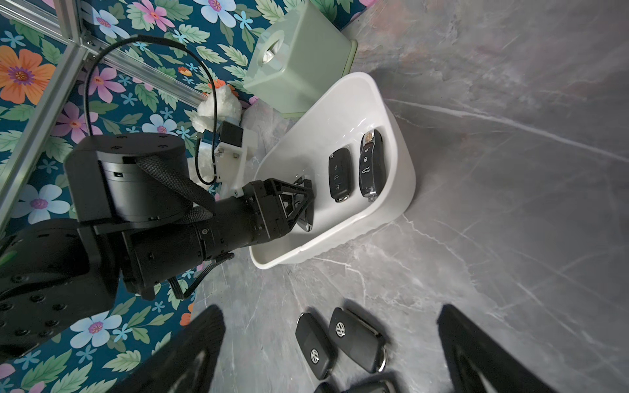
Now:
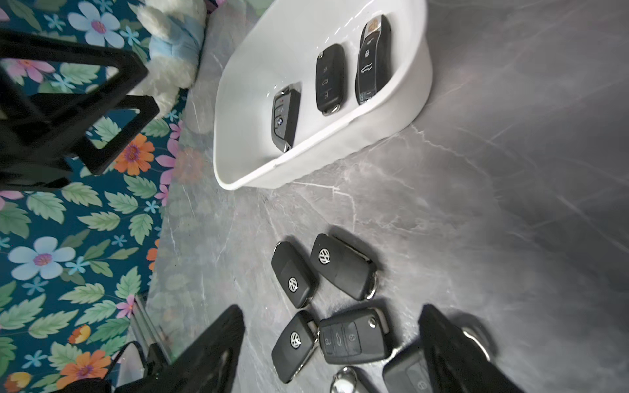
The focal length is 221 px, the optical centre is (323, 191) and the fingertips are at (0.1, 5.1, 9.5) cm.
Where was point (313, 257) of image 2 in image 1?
[331, 330]
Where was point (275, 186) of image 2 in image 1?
[298, 262]
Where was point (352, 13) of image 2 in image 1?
[353, 125]
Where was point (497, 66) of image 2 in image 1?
[460, 175]
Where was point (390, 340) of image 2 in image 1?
out of view
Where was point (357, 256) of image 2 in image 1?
[367, 330]
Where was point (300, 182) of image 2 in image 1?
[319, 258]
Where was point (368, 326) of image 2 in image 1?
out of view
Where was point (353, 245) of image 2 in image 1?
[364, 318]
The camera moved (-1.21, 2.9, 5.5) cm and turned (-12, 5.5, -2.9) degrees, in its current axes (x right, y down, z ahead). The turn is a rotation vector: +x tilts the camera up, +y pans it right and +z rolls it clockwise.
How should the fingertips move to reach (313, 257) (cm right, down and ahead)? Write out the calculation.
Match in image 1: (331, 330)
Lens distortion: small, but non-square pixels can throw off triangulation
Depth by eye ≈ 20.8 cm
Right of the camera ≈ -0.9 cm
Down from the camera ≈ 5.8 cm
Offset = (right, down, depth) − fingertips = (-0.9, 5.8, 20.8) − (0.1, 5.1, 9.5) = (-1.0, 0.7, 11.3) cm
Is that point where the fingertips would close? no
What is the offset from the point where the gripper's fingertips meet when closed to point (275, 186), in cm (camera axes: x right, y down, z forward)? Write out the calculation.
Match in image 1: (298, 262)
Lens distortion: small, but non-square pixels can throw off triangulation
Depth by eye ≈ 25.2 cm
Right of the camera = (x − centre x) × depth / focal length = (275 − 323) × 25.2 / 221 = -5.5 cm
Down from the camera = (y − centre y) × depth / focal length = (186 − 191) × 25.2 / 221 = -0.6 cm
Offset = (right, down, depth) − fingertips = (-5.5, -0.6, 25.2) − (0.1, 5.1, 9.5) = (-5.6, -5.7, 15.7) cm
Is that point where the fingertips would close? no
